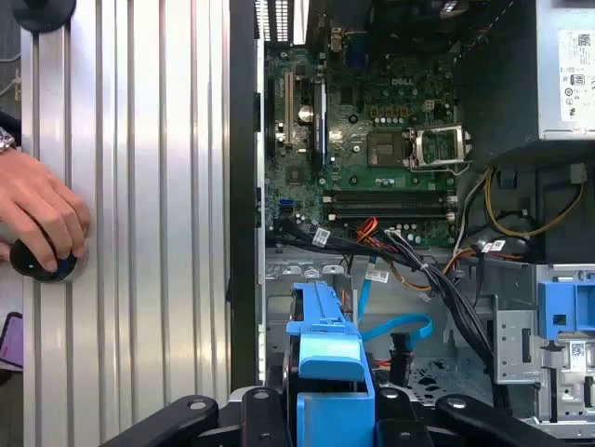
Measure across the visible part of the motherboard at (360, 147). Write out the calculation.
Actual span ≈ 20.5 cm
Opposite edges: (351, 228), (370, 62)
Apparent span = sqrt((370 - 351)^2 + (228 - 62)^2) = 167 px
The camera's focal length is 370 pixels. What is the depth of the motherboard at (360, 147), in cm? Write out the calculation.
Distance from the camera = focal length * actual span / apparent span = 370 * 20.5 / 167 = 45.4 cm
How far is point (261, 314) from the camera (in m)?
0.30
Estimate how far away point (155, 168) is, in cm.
46.0
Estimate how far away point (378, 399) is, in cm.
11.0
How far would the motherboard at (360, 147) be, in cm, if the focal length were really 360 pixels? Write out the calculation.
Distance from the camera = focal length * actual span / apparent span = 360 * 20.5 / 167 = 44.2 cm
